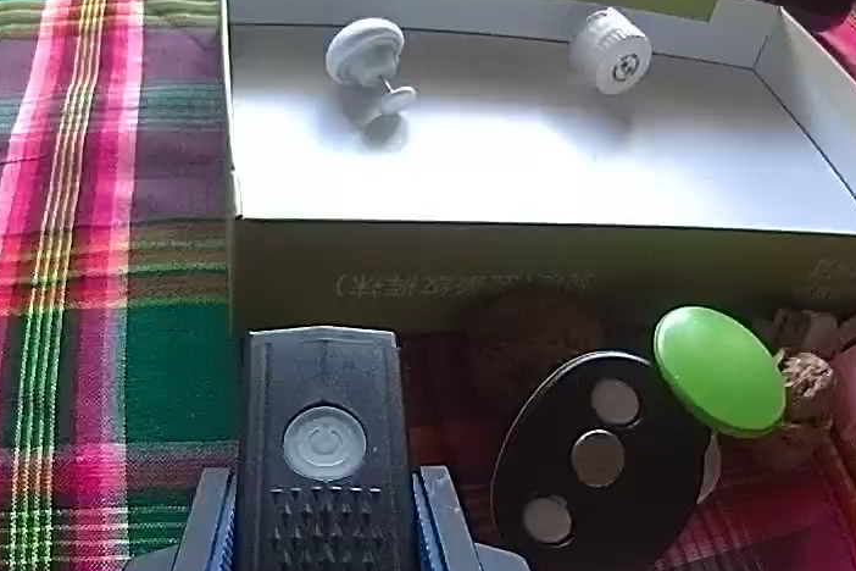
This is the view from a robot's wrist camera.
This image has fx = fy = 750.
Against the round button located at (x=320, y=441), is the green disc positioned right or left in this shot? Right
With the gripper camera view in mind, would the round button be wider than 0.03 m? No
